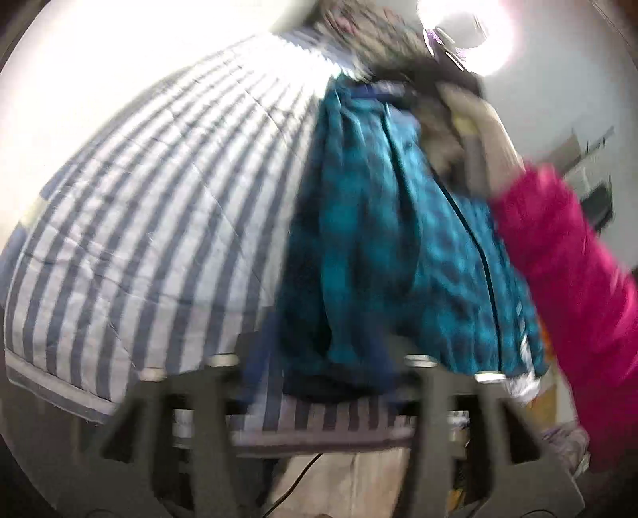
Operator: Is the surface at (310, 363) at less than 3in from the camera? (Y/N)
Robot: N
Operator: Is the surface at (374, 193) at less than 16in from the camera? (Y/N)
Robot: Y
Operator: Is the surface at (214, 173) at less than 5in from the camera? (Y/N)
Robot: N
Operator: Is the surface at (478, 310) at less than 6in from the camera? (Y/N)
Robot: N
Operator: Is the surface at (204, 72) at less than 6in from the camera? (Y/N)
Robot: N
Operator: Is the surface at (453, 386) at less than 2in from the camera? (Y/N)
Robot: N
